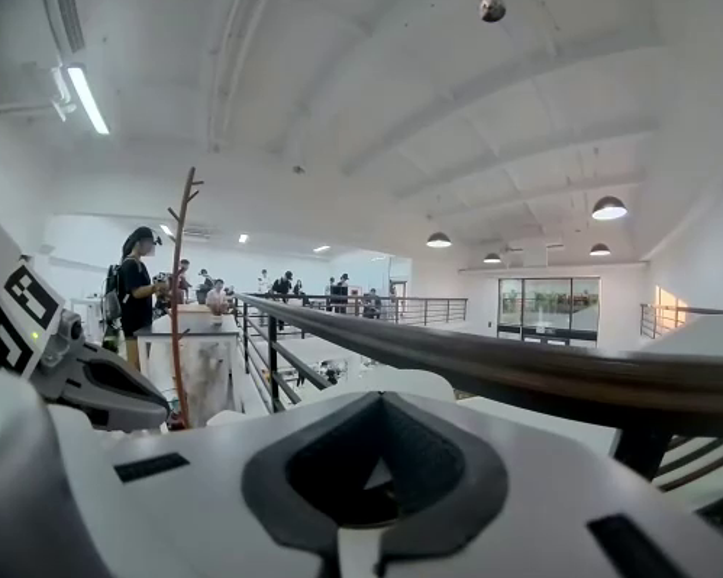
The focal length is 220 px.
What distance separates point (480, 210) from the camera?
182.05 inches

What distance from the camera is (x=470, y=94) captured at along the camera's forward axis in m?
2.093

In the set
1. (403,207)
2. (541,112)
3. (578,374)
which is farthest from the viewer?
(403,207)

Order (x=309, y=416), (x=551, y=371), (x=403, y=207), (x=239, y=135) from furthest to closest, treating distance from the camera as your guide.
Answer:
(x=403, y=207) → (x=239, y=135) → (x=551, y=371) → (x=309, y=416)

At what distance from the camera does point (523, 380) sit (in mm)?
203

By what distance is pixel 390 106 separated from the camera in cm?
254.8

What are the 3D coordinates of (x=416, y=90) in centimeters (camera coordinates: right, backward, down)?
(65.3, -221.5, -260.0)

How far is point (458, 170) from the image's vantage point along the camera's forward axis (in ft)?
12.202

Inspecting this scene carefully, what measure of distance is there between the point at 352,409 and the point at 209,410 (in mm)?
2352

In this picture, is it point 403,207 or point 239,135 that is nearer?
point 239,135

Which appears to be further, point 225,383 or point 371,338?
point 225,383

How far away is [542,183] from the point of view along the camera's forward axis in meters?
3.249

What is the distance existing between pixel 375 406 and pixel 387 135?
13.239ft

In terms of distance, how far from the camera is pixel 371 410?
3.74 inches

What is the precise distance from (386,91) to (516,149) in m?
2.367

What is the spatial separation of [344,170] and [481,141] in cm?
265.2

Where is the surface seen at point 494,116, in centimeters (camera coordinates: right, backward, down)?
(183.6, -229.5, -248.6)

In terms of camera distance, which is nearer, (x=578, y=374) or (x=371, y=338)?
(x=578, y=374)

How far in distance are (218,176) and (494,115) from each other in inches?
184.06

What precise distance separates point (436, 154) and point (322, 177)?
228.3 centimetres

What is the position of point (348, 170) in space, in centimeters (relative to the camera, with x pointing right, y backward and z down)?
(-29.9, -414.7, -240.8)

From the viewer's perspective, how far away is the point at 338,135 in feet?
10.514

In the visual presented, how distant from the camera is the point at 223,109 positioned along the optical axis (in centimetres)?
229.7
